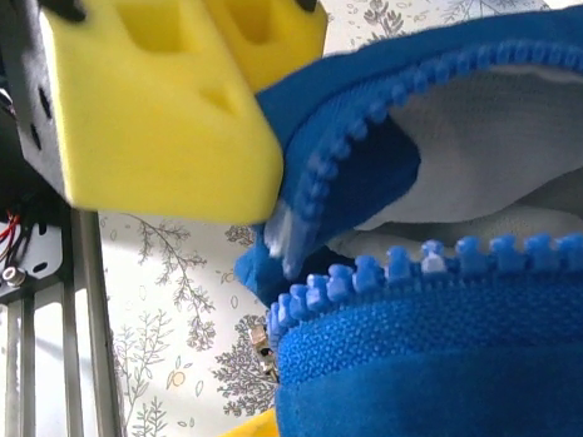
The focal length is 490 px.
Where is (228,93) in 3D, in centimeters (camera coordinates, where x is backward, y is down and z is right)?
(-7.5, -1.9, -0.9)

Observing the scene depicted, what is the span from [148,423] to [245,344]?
6.5cm

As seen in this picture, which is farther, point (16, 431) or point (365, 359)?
point (16, 431)

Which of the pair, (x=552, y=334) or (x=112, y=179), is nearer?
(x=552, y=334)

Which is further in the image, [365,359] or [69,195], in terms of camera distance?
[69,195]

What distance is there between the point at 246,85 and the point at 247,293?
0.708 feet

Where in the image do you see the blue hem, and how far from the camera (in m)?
(492, 433), 0.040 m

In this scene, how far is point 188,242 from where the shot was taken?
0.32 m

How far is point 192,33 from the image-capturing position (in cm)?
7.8

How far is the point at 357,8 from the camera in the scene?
0.40m

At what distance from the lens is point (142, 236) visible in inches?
12.96

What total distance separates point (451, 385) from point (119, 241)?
1.045 feet

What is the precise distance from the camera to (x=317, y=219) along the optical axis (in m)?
0.07

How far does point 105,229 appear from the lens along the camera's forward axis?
342 millimetres

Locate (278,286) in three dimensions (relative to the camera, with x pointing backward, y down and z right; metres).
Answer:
(-0.083, 0.012, -0.002)

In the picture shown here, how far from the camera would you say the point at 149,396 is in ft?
0.87

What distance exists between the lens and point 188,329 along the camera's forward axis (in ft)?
0.92
